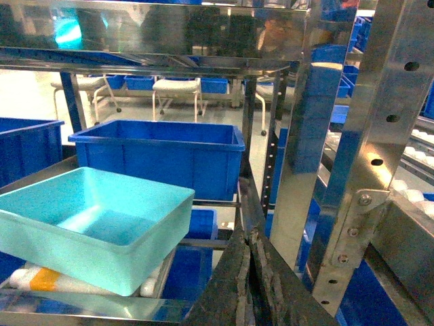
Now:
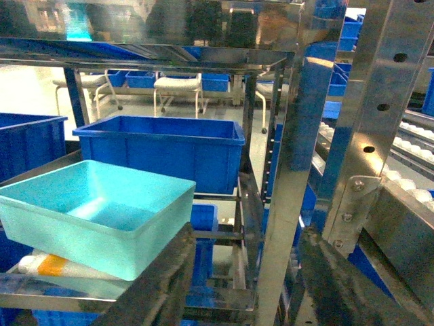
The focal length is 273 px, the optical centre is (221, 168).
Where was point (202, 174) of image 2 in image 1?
[201, 180]
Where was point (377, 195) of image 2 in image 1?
[385, 209]
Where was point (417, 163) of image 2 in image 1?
[422, 170]
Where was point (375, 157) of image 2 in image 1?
[383, 170]
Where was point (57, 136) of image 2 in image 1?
[53, 141]
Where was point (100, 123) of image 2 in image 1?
[97, 128]
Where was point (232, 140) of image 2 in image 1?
[231, 146]
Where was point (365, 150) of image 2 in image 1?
[372, 163]
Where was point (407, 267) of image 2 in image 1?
[420, 288]
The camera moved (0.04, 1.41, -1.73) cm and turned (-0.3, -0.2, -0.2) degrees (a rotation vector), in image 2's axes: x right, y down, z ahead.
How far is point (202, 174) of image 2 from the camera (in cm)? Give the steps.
Match in image 1: (201, 180)
Lens distortion: small
Without the rotation = (201, 180) rotated by (0.3, 0.2, 0.2) degrees = (202, 178)
Shift in y = 178 - 174 = 4 px, too small to triangulate
Depth ~ 80.2 cm
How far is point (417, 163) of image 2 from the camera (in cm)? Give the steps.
Match in image 1: (422, 170)
Lens distortion: small
Without the rotation = (422, 170) rotated by (0.3, 0.2, 0.2) degrees = (423, 169)
Shift in x = 423 - 417 = 6 px, too small to triangulate
Depth ~ 62.8 cm
